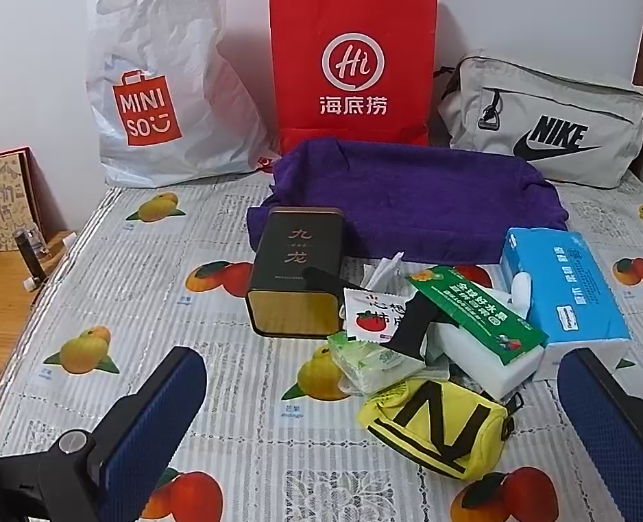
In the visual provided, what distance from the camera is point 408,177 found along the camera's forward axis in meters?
0.580

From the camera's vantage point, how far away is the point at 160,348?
0.376 m

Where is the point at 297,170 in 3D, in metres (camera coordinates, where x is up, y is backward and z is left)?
(0.118, -0.550, 0.033)

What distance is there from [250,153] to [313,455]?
432 mm

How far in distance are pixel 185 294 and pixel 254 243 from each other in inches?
3.81

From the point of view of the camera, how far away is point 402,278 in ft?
1.429

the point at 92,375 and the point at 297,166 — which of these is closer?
the point at 92,375

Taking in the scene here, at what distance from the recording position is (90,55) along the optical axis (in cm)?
44.2

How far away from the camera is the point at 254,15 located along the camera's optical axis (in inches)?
23.17

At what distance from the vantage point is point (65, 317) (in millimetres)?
400

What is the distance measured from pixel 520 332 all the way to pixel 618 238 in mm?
308

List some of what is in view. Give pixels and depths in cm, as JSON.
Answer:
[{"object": "red paper bag", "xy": [353, 57], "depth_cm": 52.0}, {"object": "green-labelled wipes pack", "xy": [480, 317], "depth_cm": 31.5}, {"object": "dark tin", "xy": [298, 283], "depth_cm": 34.9}, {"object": "white Miniso bag", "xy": [161, 77], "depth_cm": 45.4}, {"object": "fruit-print table", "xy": [322, 502], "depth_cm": 26.6}, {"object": "blue tissue pack", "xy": [565, 293], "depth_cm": 32.5}]

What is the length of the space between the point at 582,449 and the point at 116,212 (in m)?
0.611

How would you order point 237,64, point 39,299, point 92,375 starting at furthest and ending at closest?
point 237,64
point 39,299
point 92,375

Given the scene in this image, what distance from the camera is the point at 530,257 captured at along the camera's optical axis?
368mm

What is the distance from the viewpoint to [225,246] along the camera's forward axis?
48.4cm

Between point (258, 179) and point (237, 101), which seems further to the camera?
point (258, 179)

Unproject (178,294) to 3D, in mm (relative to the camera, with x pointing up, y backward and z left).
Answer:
(-36, -430, 153)
